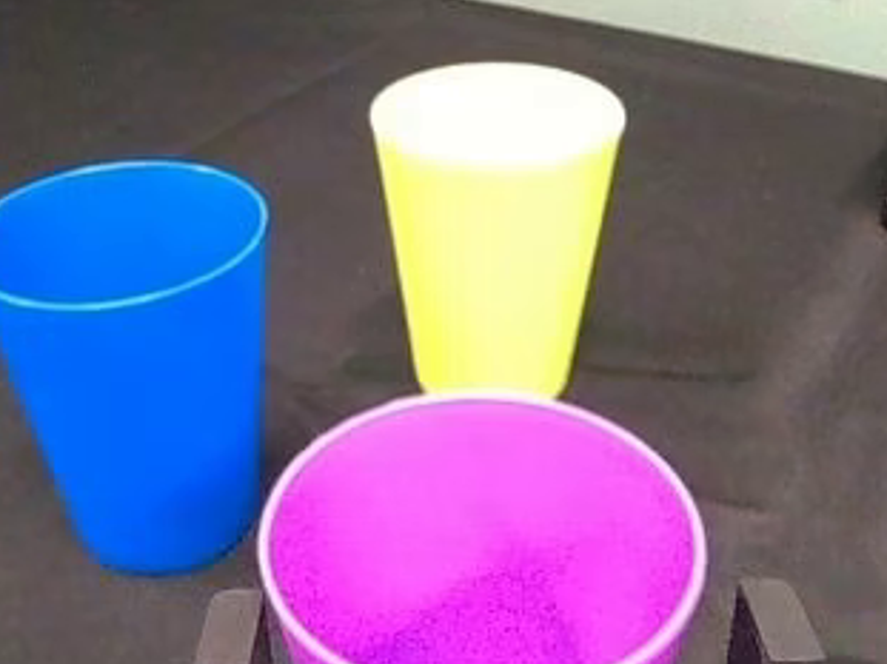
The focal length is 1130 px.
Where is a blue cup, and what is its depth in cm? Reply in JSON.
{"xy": [118, 277], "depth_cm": 27.1}
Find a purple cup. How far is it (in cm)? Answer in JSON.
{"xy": [486, 557], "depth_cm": 20.2}
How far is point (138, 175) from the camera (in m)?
0.261
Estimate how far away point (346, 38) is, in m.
0.571
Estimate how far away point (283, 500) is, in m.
0.168
